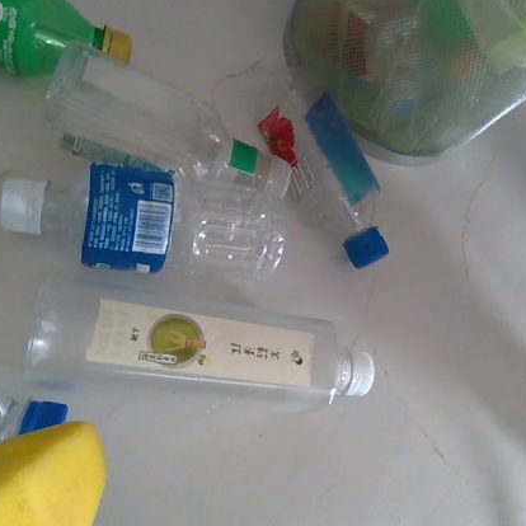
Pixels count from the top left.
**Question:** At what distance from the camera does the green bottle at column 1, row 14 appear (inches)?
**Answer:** About 11.5 inches.

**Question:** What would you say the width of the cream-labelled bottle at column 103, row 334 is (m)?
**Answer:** About 0.051 metres.

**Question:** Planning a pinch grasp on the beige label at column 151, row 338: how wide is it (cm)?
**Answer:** About 3.3 centimetres.

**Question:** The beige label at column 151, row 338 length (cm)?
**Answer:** About 12.2 centimetres.

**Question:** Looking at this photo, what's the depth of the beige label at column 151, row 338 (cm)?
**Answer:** About 26.3 centimetres.

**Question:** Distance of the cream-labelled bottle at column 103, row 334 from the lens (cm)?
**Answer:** About 25.3 centimetres.

